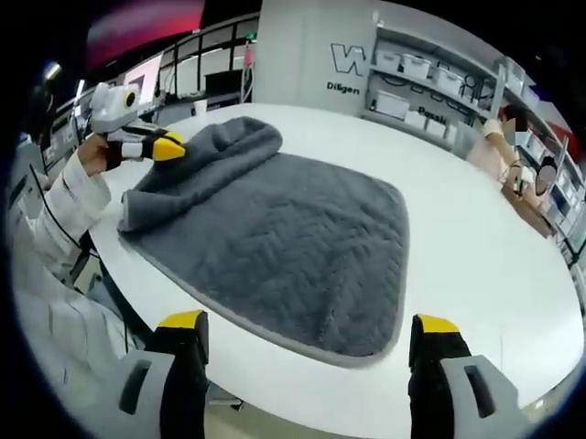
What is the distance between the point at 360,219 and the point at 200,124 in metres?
0.733

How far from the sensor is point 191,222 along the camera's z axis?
221mm

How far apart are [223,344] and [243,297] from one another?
4.7 cm

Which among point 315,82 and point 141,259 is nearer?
point 141,259

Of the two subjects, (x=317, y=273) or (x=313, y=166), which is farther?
(x=313, y=166)

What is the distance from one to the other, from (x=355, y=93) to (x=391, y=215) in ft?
8.752

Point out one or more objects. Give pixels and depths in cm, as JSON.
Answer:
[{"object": "grey towel", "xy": [293, 247], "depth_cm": 20.8}]

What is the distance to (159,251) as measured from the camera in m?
0.182

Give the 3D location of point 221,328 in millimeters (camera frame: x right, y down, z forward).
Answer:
(-70, 87, 137)

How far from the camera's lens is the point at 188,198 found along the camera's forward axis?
240mm

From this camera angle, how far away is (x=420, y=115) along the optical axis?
5.465ft

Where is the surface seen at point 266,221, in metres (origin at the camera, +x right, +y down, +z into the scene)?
(-0.045, -0.006, 0.234)

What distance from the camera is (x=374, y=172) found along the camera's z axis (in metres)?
0.387

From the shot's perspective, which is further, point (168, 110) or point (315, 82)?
point (315, 82)

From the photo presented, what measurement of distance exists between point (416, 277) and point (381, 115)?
2.258 m

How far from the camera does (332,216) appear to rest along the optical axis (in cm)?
25.3

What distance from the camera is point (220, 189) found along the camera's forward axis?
11.01 inches

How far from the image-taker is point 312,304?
0.160m
